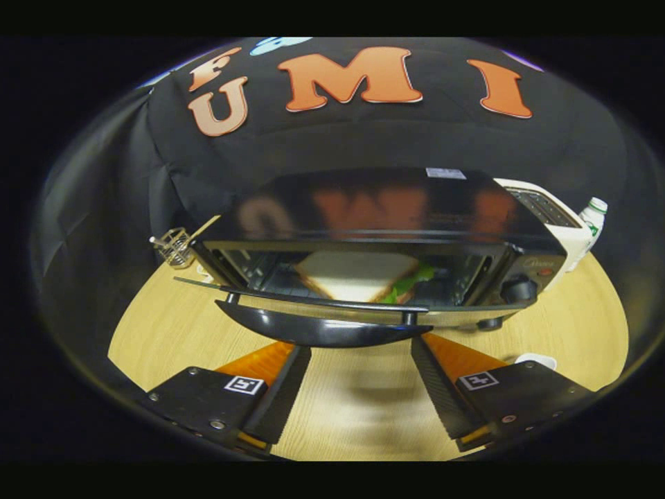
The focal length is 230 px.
Q: Work out how far the spot at pixel column 334, row 287 is from the camera's viewpoint. Answer in a sentence.
A: Looking through the camera, the spot at pixel column 334, row 287 is about 10.5 inches away.
Q: Find the distance between the spot at pixel column 359, row 415 and the spot at pixel column 331, row 281. Answer in a sentence.
A: A straight line from the spot at pixel column 359, row 415 to the spot at pixel column 331, row 281 would be 8.0 inches long.
Q: The spot at pixel column 229, row 373 is how far from the spot at pixel column 465, row 243? Answer in a sentence.
A: From the spot at pixel column 465, row 243 to the spot at pixel column 229, row 373 it is 7.1 inches.
